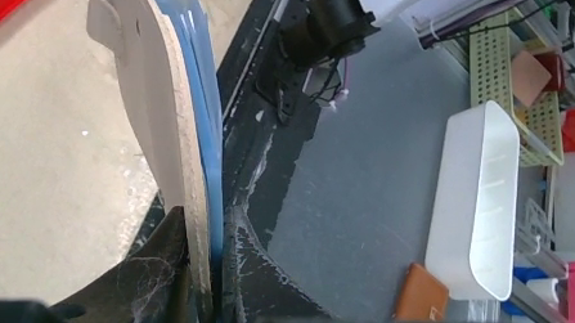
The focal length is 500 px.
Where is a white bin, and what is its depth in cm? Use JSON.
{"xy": [470, 251], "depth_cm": 69.6}
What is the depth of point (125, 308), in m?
0.077
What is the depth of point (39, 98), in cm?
48.6
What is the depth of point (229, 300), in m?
0.085
